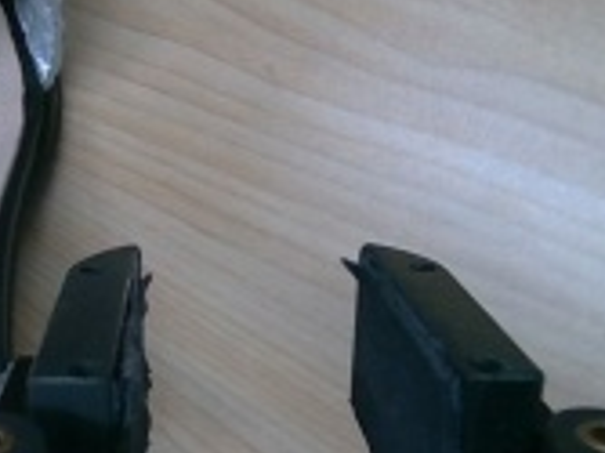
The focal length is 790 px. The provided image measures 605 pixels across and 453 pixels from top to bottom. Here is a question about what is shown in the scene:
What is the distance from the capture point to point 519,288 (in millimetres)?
194

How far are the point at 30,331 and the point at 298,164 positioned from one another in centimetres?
8.2

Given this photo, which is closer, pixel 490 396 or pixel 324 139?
pixel 490 396

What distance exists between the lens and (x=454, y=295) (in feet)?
0.299

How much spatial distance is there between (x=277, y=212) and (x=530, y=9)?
84 mm

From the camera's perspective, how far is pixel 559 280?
0.194 m

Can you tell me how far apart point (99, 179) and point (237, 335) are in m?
0.057

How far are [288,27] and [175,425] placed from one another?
0.111 meters

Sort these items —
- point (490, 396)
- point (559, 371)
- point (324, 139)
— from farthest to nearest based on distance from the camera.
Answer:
1. point (324, 139)
2. point (559, 371)
3. point (490, 396)

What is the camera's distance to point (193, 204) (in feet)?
0.672

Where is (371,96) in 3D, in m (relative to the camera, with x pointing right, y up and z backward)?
(0.017, 0.034, -0.211)

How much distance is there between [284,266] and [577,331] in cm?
6.9

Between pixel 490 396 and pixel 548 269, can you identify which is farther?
pixel 548 269

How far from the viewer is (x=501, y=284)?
7.66 inches

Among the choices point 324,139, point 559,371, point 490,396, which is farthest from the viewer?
point 324,139

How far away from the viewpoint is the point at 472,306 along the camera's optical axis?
0.291ft

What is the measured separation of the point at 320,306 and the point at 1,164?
0.283 ft

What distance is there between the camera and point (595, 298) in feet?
0.632

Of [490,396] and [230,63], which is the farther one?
[230,63]

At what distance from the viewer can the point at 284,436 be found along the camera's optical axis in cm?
18.6

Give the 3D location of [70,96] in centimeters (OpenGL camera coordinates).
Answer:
(-6.5, 3.7, -21.7)

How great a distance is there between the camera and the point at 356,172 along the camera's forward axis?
20.5cm

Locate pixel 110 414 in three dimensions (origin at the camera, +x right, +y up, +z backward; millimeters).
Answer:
(-18, -18, -71)
